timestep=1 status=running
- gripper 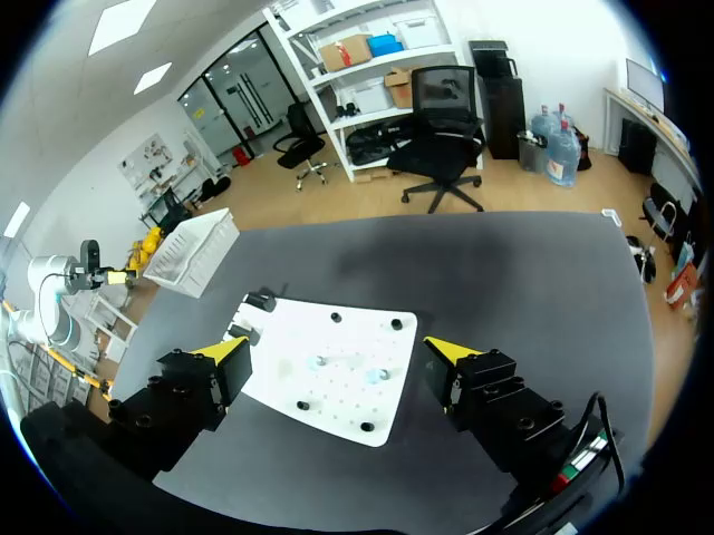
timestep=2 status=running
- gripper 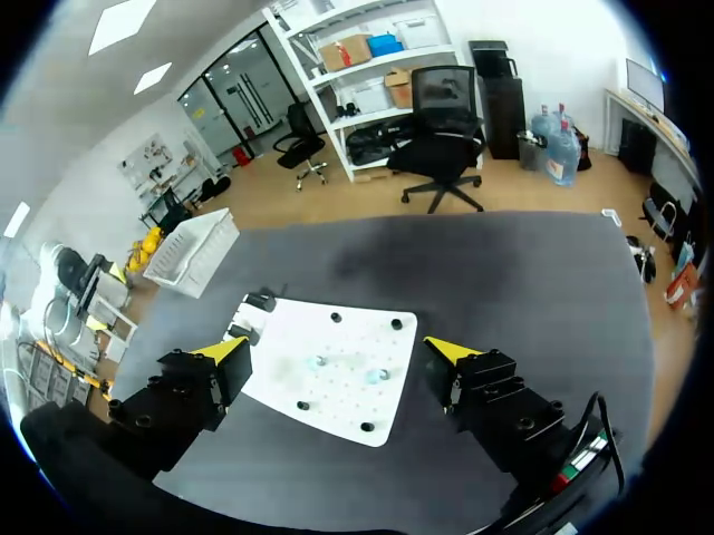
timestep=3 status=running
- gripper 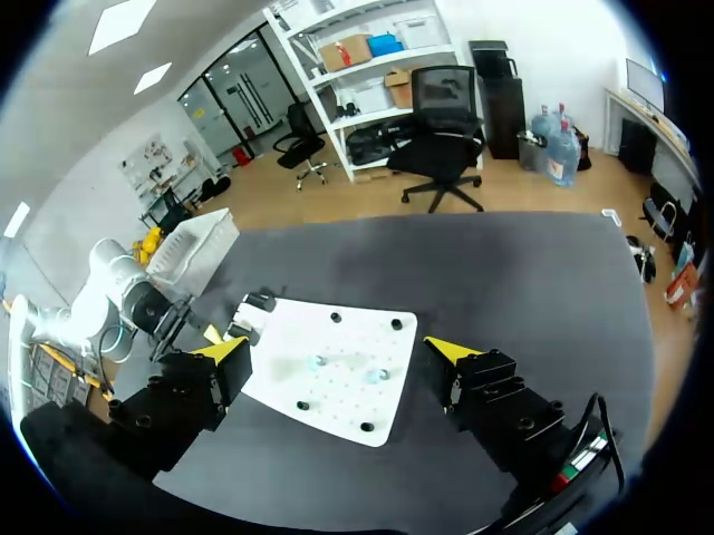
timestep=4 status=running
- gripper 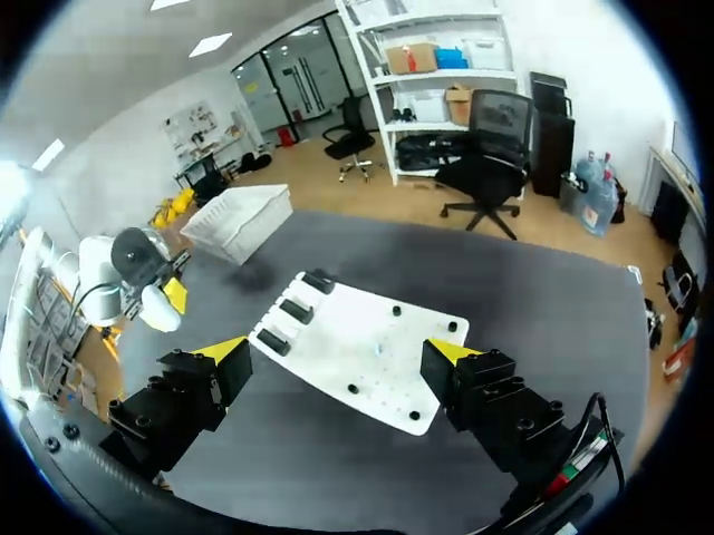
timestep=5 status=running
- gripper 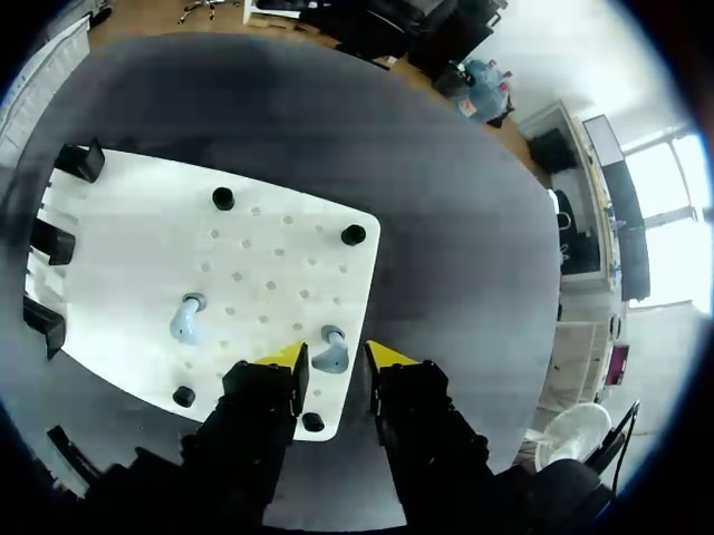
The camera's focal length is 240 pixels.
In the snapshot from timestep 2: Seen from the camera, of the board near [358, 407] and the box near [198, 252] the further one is the box.
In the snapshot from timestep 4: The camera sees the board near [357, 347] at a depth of 296 mm.
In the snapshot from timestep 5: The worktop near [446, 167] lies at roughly 196 mm from the camera.
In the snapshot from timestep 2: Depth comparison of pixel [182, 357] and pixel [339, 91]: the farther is pixel [339, 91].
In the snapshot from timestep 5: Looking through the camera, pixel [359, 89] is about 178 mm away.
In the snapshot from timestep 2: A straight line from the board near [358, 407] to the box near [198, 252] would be 469 mm long.
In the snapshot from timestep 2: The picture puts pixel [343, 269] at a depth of 367 mm.
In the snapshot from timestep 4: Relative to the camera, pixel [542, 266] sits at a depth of 282 mm.
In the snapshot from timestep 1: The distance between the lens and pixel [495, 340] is 207 mm.
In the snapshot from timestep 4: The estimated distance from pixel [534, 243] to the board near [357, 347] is 1484 mm.
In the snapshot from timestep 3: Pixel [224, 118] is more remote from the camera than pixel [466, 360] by 3532 mm.
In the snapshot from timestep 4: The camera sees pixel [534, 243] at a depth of 1141 mm.
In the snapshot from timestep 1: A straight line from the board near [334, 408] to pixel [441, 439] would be 121 mm long.
